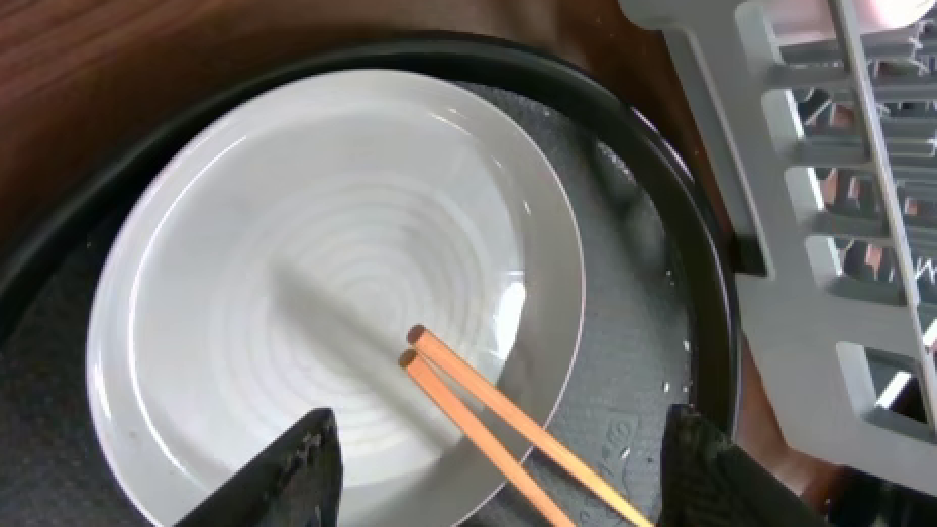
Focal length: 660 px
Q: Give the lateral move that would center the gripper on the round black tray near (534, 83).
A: right 12 millimeters
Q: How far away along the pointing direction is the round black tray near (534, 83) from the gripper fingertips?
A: 200 millimeters
